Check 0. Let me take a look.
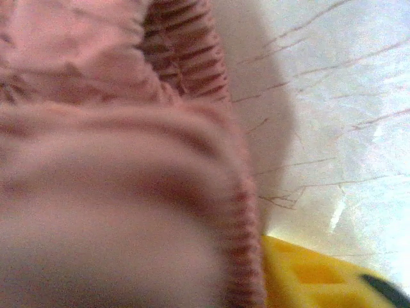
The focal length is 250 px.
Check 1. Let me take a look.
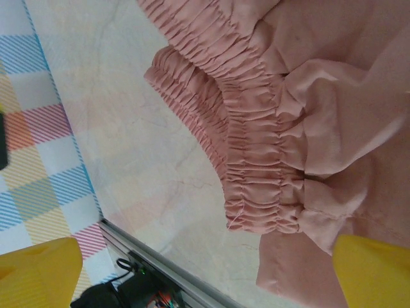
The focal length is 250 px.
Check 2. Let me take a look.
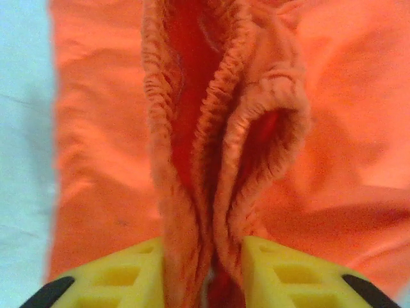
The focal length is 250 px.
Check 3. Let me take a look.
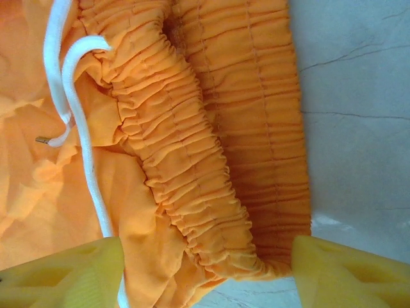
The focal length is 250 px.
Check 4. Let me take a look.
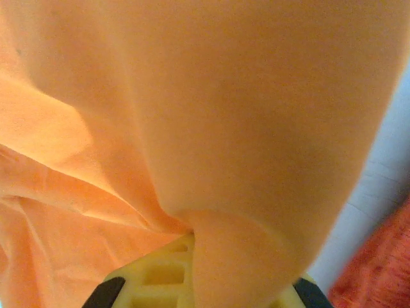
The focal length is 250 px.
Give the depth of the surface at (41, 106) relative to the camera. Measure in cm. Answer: Roughly 13.2 cm
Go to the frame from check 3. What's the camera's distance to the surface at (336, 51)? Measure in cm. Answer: Roughly 8.8 cm
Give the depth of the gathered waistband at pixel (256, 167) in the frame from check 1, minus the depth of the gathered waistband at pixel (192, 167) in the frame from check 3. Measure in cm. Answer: 2.7 cm
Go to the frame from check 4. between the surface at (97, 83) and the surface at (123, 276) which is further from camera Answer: The surface at (97, 83)
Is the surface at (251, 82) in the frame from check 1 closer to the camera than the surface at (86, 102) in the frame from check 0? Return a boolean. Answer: False
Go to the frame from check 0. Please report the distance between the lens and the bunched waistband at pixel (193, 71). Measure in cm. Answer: Roughly 7.7 cm
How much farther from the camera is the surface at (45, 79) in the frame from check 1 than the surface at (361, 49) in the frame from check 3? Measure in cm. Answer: 55.6 cm
